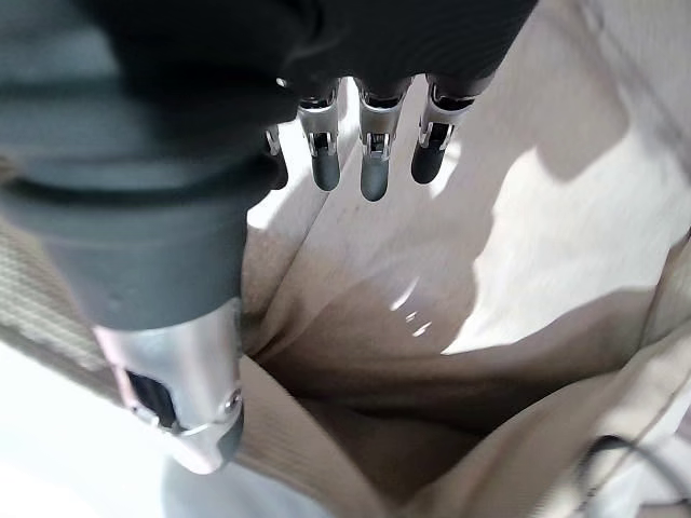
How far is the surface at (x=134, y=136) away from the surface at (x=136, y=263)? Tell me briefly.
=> The Euclidean distance from the surface at (x=134, y=136) to the surface at (x=136, y=263) measures 22 mm.
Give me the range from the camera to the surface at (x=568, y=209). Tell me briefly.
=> Measured from the camera, the surface at (x=568, y=209) is 286 mm away.
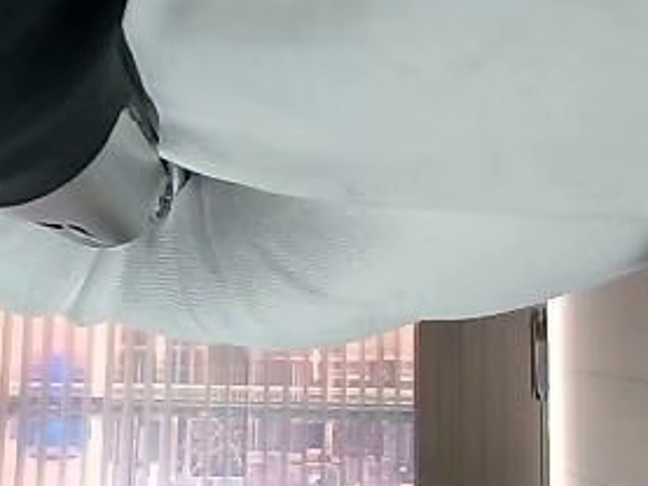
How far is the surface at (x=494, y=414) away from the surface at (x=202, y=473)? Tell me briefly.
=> The Euclidean distance from the surface at (x=494, y=414) to the surface at (x=202, y=473) measures 772 mm.
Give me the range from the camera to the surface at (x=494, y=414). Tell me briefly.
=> Measured from the camera, the surface at (x=494, y=414) is 2021 mm away.
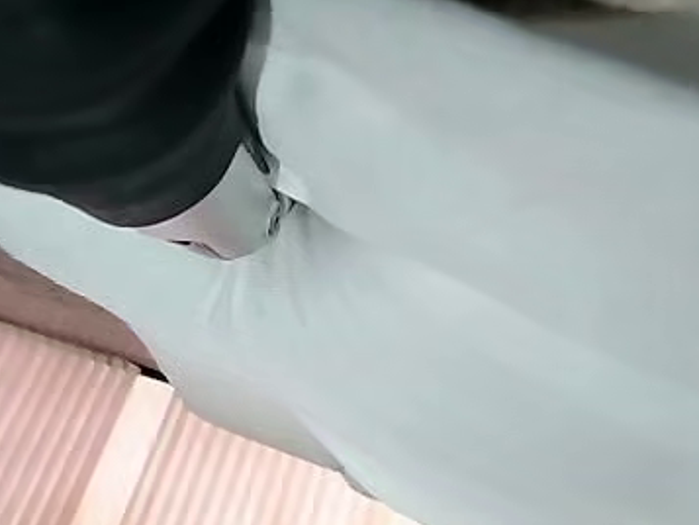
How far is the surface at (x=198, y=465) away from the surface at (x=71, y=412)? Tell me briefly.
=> The Euclidean distance from the surface at (x=198, y=465) to the surface at (x=71, y=412) measures 402 mm.
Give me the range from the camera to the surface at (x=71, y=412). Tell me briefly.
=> Measured from the camera, the surface at (x=71, y=412) is 1729 mm away.
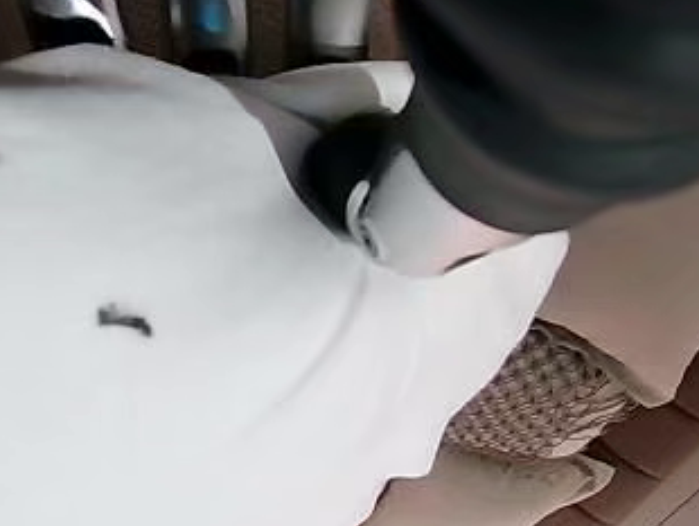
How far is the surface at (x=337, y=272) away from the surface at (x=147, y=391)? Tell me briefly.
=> The Euclidean distance from the surface at (x=337, y=272) to the surface at (x=147, y=391) measures 53 mm.
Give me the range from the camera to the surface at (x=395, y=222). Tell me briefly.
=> Measured from the camera, the surface at (x=395, y=222) is 140 mm away.
